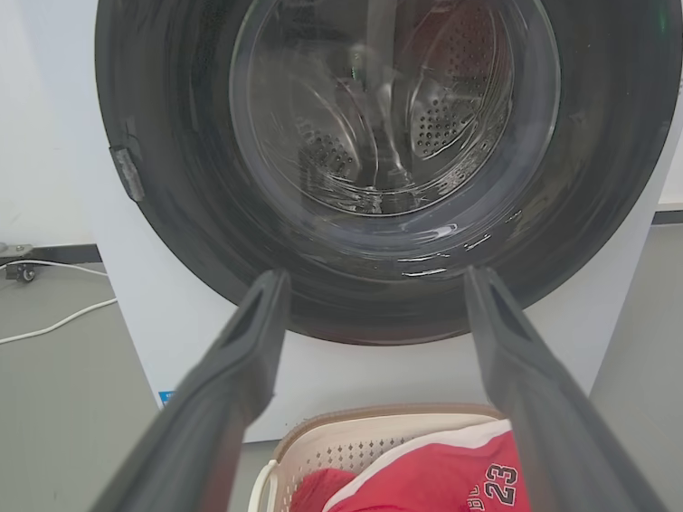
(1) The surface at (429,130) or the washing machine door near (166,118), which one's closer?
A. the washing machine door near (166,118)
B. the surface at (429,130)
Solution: A. the washing machine door near (166,118)
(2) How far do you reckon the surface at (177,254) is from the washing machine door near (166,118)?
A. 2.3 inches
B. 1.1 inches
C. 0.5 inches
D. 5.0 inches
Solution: D. 5.0 inches
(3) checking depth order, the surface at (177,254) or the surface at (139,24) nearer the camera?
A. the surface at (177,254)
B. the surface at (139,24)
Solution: B. the surface at (139,24)
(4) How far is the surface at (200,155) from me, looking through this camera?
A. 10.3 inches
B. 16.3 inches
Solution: B. 16.3 inches
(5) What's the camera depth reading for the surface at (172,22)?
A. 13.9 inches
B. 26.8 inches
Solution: A. 13.9 inches
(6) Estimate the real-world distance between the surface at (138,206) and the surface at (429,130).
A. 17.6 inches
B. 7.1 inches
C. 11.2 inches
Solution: C. 11.2 inches
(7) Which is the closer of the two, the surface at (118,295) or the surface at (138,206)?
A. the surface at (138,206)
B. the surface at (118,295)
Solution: A. the surface at (138,206)
